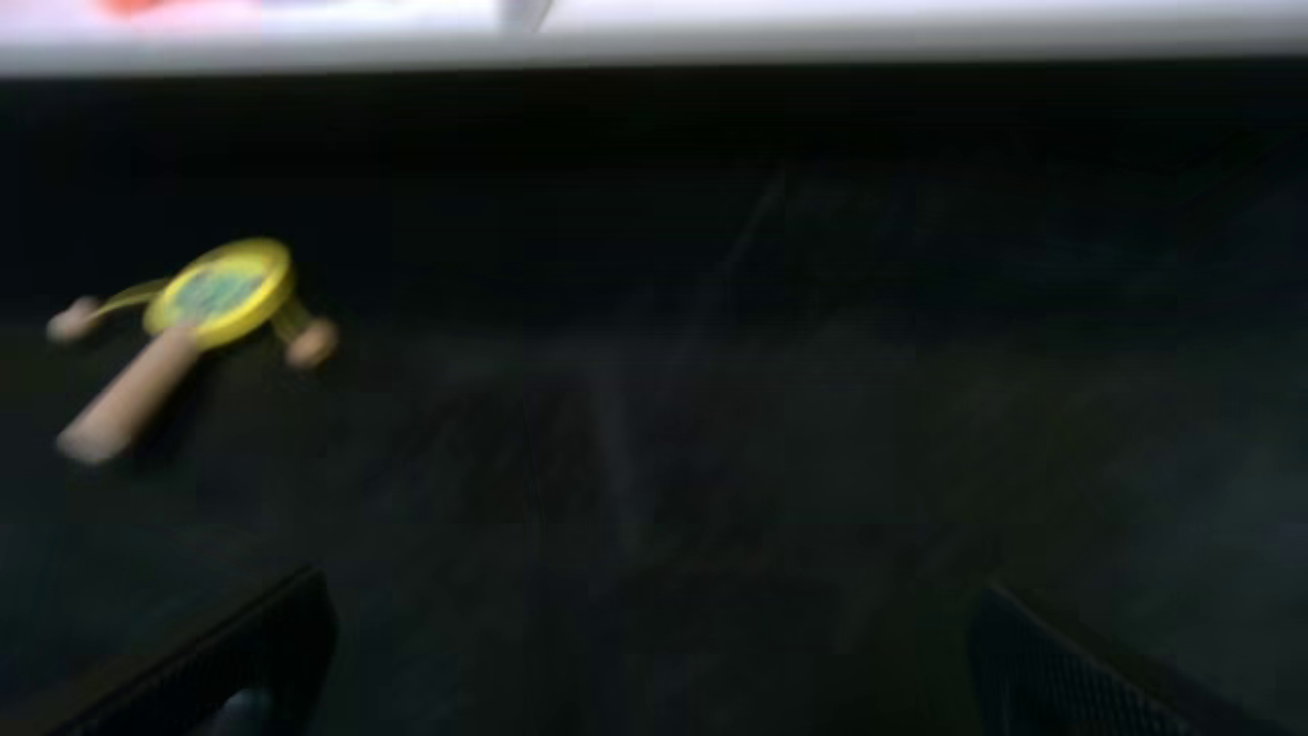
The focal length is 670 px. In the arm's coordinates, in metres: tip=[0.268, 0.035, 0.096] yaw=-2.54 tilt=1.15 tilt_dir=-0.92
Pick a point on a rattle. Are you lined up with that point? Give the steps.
Rattle: at (229, 295)
Going straight down, the gripper lands at: (691, 707)
Gap right in the picture ≈ -0.188 m
Gap up in the picture ≈ 0.152 m
Picture right, in the arm's axes = (cos(yaw), sin(yaw)) = (cos(-2.54), sin(-2.54)) = (-0.824, -0.566)
Picture up, in the arm's axes = (-sin(yaw), cos(yaw)) = (0.566, -0.824)
Move = gap right * picture right + gap up * picture up = -0.188 * (-0.824, -0.566) + 0.152 * (0.566, -0.824) = (0.241, -0.019) m
Goal = tip + move = (0.268, 0.035) + (0.241, -0.019) = (0.509, 0.016) m
Length of the move = sqrt(0.241^2 + (-0.019)^2) = 0.242 m
Lined up (within 0.02 m)? 0.242 >= 0.02, so no
